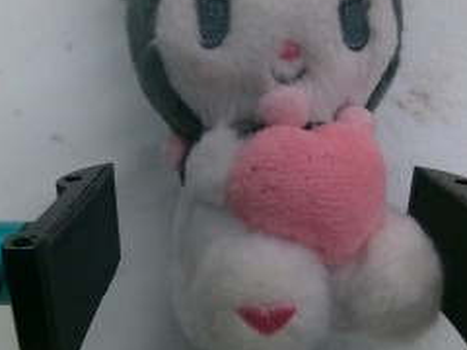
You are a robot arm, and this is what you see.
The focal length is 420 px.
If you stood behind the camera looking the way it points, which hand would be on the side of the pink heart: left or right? right
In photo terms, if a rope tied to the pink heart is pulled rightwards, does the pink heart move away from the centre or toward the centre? away from the centre
